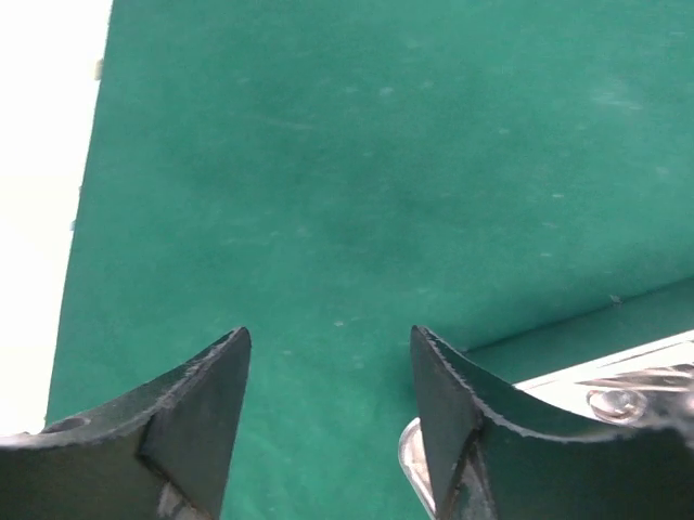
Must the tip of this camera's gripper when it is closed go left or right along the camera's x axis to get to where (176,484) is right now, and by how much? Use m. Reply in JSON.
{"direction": "left", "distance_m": 0.026}

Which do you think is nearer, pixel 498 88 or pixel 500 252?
pixel 498 88

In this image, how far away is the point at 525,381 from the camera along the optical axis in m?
0.189

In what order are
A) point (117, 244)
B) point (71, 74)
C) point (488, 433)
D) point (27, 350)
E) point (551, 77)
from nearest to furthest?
point (488, 433), point (551, 77), point (71, 74), point (117, 244), point (27, 350)

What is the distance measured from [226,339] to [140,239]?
0.423ft

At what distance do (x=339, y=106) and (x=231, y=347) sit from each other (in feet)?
0.390

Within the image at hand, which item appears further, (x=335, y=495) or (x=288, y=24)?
(x=335, y=495)

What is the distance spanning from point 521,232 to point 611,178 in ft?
0.145

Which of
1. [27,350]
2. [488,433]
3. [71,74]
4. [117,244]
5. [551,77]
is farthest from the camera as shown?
[27,350]

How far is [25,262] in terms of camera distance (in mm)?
241

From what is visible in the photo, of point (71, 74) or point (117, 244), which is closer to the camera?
point (71, 74)

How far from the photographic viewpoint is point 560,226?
0.197m

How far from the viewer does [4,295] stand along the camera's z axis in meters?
0.251

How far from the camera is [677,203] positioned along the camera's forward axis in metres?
0.187

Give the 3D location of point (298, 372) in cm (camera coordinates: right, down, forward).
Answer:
(-3.2, 6.3, 24.7)

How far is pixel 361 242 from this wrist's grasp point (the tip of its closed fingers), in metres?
0.073

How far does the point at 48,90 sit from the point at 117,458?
0.213 meters

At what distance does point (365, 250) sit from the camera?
0.699 ft

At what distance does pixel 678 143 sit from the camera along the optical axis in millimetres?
177

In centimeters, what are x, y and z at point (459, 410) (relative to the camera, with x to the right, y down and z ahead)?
(2.1, 2.9, 8.4)

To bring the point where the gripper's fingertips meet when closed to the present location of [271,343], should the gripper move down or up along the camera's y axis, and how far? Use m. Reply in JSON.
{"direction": "down", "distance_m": 0.021}

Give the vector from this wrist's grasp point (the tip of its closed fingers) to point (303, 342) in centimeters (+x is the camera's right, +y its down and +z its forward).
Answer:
(-2.1, 2.0, 9.0)

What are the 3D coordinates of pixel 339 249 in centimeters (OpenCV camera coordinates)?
(-0.7, -0.7, 21.4)

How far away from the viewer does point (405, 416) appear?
0.818 feet

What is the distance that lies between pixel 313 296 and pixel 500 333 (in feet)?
0.328

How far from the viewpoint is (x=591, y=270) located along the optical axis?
0.666 feet

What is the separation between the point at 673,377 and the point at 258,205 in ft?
0.756
